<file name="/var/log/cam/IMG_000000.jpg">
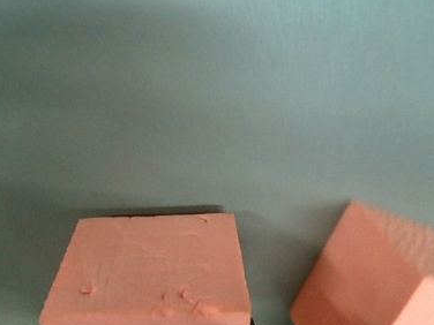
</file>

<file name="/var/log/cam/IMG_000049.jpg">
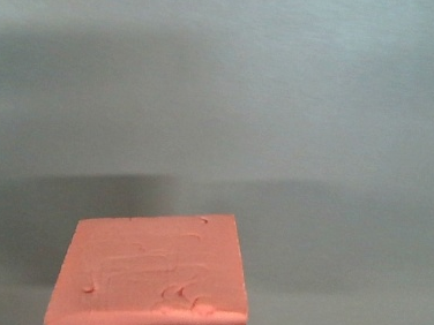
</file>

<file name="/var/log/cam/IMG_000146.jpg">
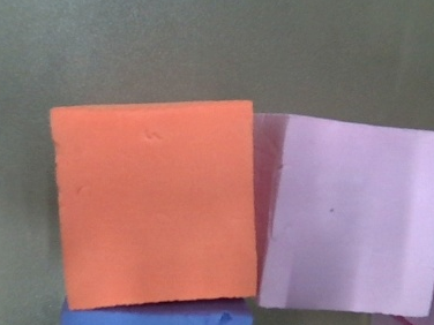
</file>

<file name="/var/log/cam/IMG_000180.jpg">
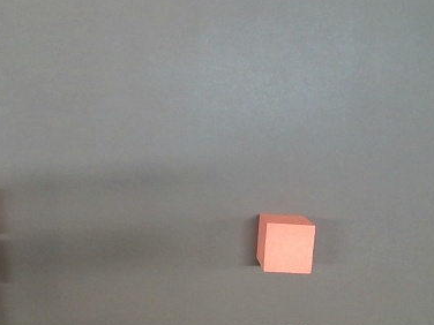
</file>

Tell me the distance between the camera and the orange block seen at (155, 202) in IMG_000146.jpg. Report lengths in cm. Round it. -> Somewhere near 13 cm.
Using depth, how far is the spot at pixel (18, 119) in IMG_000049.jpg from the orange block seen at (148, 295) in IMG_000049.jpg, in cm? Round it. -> 16 cm
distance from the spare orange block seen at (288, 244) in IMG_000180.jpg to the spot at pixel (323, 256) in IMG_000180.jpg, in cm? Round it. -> Roughly 9 cm.
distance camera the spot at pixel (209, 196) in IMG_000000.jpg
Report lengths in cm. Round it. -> About 19 cm from the camera.
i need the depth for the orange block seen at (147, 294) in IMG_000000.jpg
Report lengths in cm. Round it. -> About 13 cm.
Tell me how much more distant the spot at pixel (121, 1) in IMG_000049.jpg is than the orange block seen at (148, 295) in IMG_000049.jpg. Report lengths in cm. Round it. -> The spot at pixel (121, 1) in IMG_000049.jpg sits 10 cm further back.
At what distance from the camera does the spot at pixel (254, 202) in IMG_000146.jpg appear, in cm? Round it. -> Its depth is about 15 cm.
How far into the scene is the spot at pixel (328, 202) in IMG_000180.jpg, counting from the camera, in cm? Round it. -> 61 cm.
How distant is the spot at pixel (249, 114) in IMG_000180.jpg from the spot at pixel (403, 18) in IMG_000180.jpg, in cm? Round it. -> Somewhere around 23 cm.
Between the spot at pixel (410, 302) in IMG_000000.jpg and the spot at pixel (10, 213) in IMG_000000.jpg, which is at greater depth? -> The spot at pixel (10, 213) in IMG_000000.jpg, I'd say.
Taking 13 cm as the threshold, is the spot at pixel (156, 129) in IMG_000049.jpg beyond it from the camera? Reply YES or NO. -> YES
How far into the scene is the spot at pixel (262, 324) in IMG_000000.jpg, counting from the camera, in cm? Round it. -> Its depth is about 21 cm.
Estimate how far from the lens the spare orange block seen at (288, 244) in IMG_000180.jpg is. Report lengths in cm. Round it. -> Somewhere near 55 cm.
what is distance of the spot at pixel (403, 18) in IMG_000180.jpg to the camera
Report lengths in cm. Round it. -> 59 cm or so.
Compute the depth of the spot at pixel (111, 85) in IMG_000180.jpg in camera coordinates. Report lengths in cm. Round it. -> Maybe 58 cm.
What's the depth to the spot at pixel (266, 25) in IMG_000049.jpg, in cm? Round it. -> Approximately 24 cm.
